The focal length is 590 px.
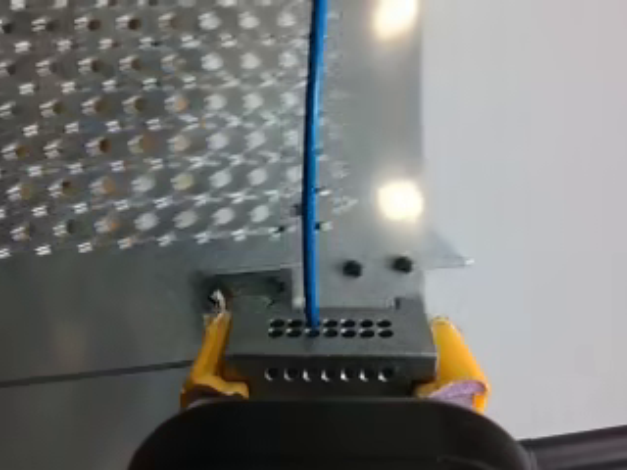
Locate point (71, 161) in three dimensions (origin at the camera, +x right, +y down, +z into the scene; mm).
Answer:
(-123, -37, 305)

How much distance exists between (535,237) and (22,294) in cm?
29.5

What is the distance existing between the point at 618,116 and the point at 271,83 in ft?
0.70

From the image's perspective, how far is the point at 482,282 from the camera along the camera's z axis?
0.36 meters

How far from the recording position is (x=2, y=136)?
29.9 centimetres

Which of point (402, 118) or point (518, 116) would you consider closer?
point (402, 118)

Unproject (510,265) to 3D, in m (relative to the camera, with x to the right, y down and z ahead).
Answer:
(0.122, 0.019, 0.364)

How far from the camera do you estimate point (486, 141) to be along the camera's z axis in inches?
13.84

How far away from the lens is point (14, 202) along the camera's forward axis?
30.3 cm

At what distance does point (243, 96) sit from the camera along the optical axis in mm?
314

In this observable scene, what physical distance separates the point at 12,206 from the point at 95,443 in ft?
0.44

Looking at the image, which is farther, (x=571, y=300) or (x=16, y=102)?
(x=571, y=300)

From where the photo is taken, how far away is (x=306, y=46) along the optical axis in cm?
31.5

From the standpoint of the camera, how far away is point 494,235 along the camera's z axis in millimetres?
360

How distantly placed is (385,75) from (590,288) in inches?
7.51

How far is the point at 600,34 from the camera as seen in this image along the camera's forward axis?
35.3 centimetres

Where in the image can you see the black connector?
(328, 347)

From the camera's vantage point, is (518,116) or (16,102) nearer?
(16,102)
